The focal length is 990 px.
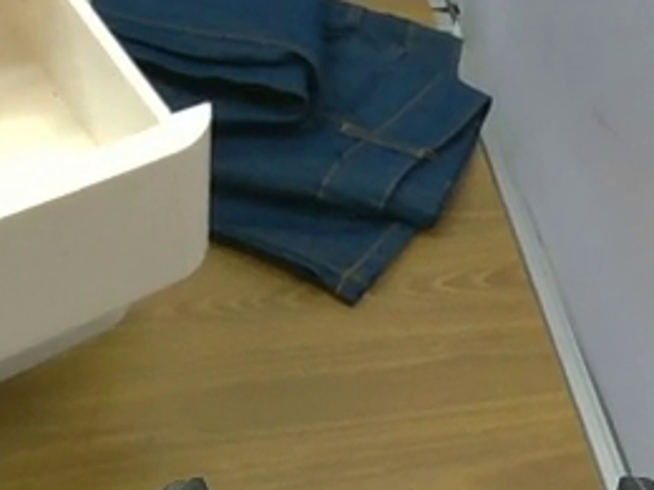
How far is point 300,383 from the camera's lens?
22.34 inches

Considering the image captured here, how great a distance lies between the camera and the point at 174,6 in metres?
0.676

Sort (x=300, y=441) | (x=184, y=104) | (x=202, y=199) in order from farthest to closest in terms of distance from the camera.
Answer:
(x=184, y=104)
(x=300, y=441)
(x=202, y=199)

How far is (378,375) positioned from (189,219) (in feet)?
0.704

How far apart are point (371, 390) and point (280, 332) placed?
2.55 inches

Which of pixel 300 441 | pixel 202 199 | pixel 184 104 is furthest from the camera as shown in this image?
pixel 184 104

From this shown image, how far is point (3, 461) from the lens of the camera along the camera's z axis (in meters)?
0.520

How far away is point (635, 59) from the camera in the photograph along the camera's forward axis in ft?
1.950

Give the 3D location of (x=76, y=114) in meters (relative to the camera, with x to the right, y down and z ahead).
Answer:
(-0.106, -0.055, 0.451)

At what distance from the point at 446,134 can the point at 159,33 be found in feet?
0.639

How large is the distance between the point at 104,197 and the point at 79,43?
88 mm

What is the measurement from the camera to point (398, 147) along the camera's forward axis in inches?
26.15

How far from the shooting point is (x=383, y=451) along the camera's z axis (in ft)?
1.780

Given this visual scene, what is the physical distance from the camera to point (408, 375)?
0.577 metres

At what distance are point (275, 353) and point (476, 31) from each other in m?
0.384

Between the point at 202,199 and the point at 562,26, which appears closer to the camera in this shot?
the point at 202,199

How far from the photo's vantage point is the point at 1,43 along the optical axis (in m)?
0.470

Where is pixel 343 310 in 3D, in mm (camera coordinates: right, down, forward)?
(11, 40, 605)

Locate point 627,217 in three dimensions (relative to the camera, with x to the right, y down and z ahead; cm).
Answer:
(18.8, -1.8, 60.9)

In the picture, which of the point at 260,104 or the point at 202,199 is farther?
the point at 260,104

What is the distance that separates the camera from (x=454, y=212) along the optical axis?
0.668 m

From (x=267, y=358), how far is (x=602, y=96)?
271mm
